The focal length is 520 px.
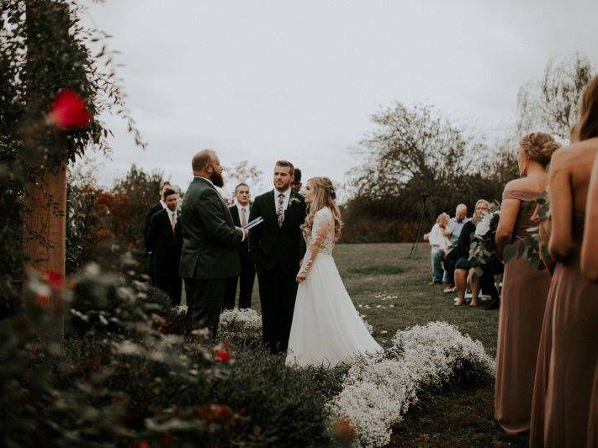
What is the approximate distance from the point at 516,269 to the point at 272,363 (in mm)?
2218

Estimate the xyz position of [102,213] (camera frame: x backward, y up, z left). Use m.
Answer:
(-4.20, 0.09, 1.61)

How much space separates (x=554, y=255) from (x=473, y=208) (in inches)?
1207

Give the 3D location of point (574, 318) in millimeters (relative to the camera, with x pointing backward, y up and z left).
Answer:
(-2947, -535, -1553)

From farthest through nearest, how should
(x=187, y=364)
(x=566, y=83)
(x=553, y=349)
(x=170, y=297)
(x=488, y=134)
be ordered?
(x=488, y=134)
(x=566, y=83)
(x=170, y=297)
(x=553, y=349)
(x=187, y=364)

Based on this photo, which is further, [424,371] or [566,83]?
[566,83]

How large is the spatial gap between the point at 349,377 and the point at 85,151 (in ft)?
10.8

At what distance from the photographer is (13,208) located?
3.76 m

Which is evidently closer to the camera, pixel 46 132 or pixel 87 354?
pixel 46 132

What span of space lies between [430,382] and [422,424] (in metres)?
0.83

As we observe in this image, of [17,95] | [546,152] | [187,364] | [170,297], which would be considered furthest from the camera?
[170,297]

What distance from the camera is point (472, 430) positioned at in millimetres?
4585

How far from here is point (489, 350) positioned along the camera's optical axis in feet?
24.7

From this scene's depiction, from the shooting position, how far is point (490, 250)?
553 cm

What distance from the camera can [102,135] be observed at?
4448 millimetres

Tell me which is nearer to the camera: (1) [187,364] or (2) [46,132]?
(1) [187,364]

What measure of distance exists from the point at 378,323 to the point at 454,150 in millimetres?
25561

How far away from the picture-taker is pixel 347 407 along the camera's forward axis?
14.2 feet

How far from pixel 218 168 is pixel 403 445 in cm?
344

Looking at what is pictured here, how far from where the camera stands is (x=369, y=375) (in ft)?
17.1

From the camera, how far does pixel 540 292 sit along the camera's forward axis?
175 inches

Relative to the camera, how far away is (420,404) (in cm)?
515

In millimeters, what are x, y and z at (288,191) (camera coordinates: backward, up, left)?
(-7108, 451, 139)
